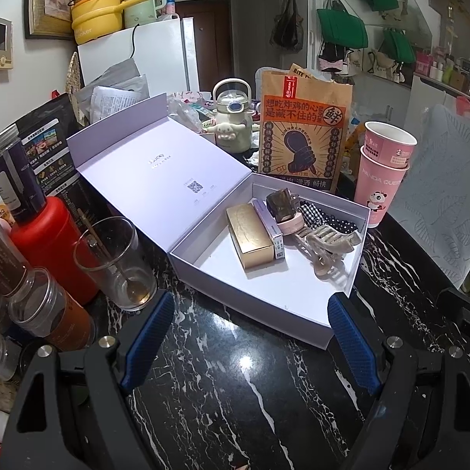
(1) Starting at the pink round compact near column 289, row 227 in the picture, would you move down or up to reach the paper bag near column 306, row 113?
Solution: Up
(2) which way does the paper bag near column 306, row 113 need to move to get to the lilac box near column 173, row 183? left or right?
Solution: Left
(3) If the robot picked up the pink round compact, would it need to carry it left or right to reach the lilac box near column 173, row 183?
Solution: Left
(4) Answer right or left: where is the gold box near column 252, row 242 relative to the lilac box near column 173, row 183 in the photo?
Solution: Right
